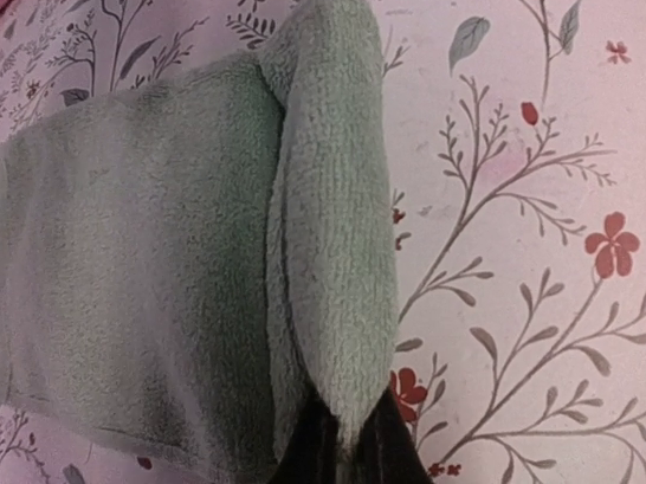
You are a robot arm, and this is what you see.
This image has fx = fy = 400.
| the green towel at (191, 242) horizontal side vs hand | left |
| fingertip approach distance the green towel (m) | 0.030 |
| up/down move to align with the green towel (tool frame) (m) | up by 0.028 |
